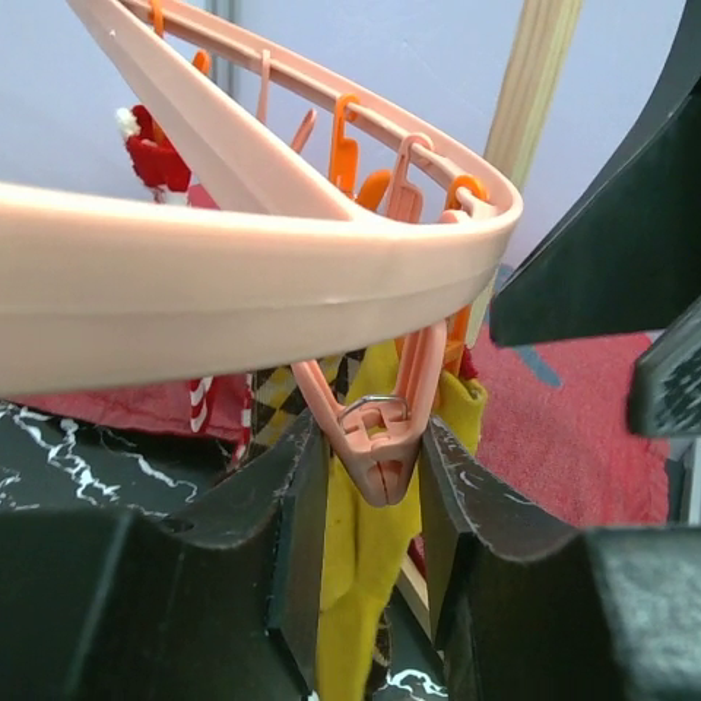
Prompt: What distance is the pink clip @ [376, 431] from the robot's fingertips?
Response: About 20 mm from the pink clip @ [376, 431].

